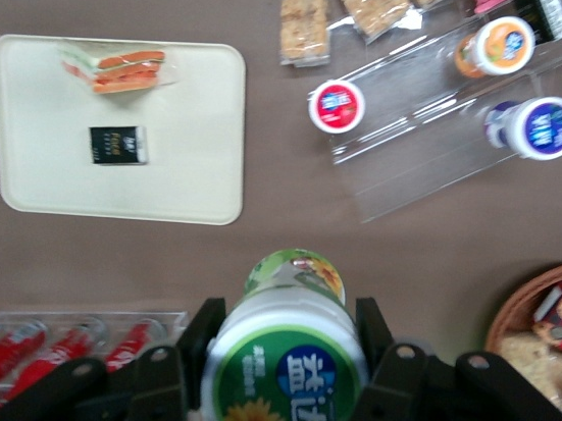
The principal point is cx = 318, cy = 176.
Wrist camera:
Where is the black packet located with respect to the camera? Answer as x, y, z in m, with axes x right, y down, z forward.
=> (-0.294, -0.046, 0.569)
Where would the sandwich be in the camera's coordinate system (x right, y down, z forward)? Give x, y, z in m.
=> (-0.260, -0.142, 0.501)
